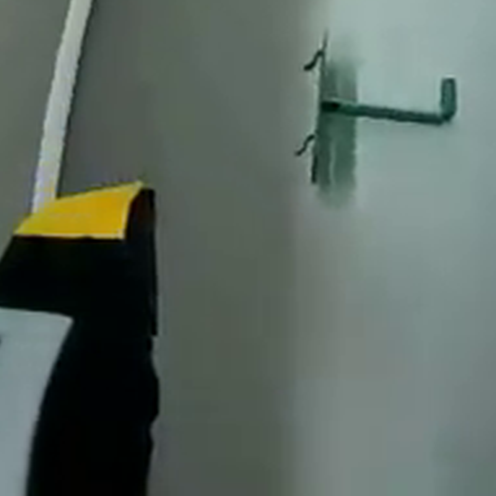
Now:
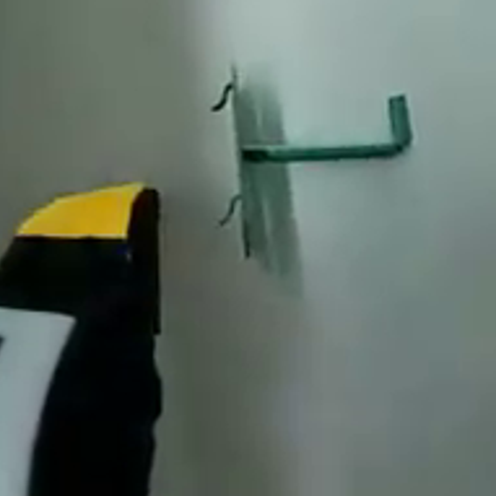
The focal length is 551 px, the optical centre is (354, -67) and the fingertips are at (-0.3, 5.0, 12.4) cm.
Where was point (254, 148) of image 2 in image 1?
[332, 101]
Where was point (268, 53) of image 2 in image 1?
[354, 30]
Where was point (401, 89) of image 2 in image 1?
[453, 73]
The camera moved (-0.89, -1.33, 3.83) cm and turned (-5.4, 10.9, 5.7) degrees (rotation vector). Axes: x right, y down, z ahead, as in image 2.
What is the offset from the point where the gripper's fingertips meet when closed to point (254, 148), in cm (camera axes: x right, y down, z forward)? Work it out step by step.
Same point in image 1: (332, 101)
Lens distortion: too large to triangulate
Depth by eye ≈ 12.3 cm
Right of the camera ≈ -2.4 cm
Down from the camera ≈ 5.2 cm
From the fingertips = (right, down, depth) - fingertips = (-2.4, 5.2, 12.3) - (-0.3, 5.0, 12.4) = (-2.1, 0.2, -0.1) cm
Between the fingers? maybe
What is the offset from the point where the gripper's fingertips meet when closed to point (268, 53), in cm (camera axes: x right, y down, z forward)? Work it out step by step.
Same point in image 1: (354, 30)
Lens distortion: small
Corrected for the turn = (354, 30) rotated by (5.4, -10.9, -5.7) degrees = (256, -17)
Disparity in y = -17 - 53 = -70 px
Pixels from centre = -17 - (-67) = 50 px
Depth = (focal length · move down - pixels from centre · move ahead) / disparity = (551 · (-1.33) - 50 · 3.83) / (-70) = (-732.83 - 191.5) / (-70) = -924.33 / (-70) = 13.2 cm
Right of the camera = (x - centre x) · depth / focal length = (268 - 354) · 13.2 / 551 = -2.1 cm
Down from the camera = (y - centre y) · depth / focal length = (53 - (-67)) · 13.2 / 551 = 2.9 cm
From the fingertips = (right, down, depth) - fingertips = (-2.1, 2.9, 13.2) - (-0.3, 5.0, 12.4) = (-1.8, -2.1, 0.8) cm
Between the fingers? no
